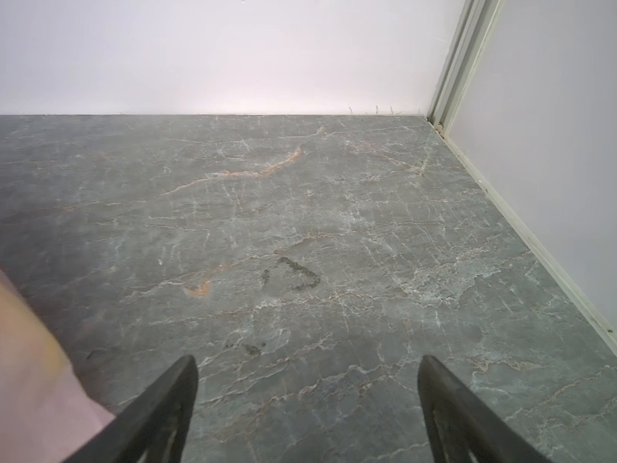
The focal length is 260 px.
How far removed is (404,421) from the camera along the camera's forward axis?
161mm

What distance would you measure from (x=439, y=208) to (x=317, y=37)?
0.30 meters

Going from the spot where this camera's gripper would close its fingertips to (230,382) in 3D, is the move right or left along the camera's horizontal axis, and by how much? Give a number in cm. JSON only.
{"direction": "left", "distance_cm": 4.9}

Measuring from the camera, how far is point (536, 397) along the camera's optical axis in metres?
0.17

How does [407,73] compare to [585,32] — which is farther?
[407,73]

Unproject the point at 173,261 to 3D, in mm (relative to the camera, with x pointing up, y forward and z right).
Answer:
(-25, 228, -119)

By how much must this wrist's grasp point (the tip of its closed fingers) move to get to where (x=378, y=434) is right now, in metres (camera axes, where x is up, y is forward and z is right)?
(-0.063, 0.060, 0.043)

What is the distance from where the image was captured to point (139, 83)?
40.3 centimetres

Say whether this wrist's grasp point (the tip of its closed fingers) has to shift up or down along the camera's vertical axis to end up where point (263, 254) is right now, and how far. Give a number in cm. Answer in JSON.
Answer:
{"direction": "up", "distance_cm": 2.9}

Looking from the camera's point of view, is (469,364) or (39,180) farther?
(39,180)

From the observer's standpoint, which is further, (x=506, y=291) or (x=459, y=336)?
(x=506, y=291)

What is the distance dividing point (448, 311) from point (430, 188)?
0.15m

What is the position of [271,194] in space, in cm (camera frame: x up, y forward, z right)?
(3.9, 29.0, -4.1)

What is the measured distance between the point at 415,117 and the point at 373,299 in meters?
0.34

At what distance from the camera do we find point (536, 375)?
180 mm

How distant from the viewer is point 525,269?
238 millimetres

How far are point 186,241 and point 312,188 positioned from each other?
0.14 metres

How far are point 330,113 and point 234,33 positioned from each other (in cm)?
18.7

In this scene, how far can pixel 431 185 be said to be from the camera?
0.32 m

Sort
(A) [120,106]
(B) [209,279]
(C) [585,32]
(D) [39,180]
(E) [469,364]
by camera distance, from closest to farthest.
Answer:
1. (E) [469,364]
2. (B) [209,279]
3. (C) [585,32]
4. (D) [39,180]
5. (A) [120,106]

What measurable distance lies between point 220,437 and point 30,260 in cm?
22.1

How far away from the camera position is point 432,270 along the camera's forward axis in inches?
9.16

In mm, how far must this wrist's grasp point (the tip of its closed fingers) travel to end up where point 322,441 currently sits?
87

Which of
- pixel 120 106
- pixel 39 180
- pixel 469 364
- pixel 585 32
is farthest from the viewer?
pixel 120 106

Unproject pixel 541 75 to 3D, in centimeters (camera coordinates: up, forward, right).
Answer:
(16.0, 28.1, 25.4)

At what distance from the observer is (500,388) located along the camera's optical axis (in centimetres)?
17.4

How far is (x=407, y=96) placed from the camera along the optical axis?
17.89 inches
